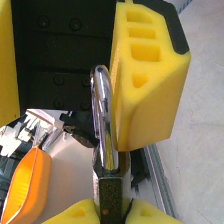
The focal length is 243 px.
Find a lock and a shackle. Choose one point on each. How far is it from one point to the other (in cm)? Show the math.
Lock: at (111, 205), depth ~ 7.6 cm
Shackle: at (101, 117), depth ~ 6.9 cm
Offset across the image ~ 2.7 cm
Depth offset = 7.6 - 6.9 = 0.7 cm
Total distance = sqrt(offset across the image**2 + depth offset**2) = sqrt(2.7**2 + 0.7**2) = 2.8 cm
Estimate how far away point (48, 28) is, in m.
0.122
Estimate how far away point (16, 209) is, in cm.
73.1
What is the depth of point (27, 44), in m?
0.127
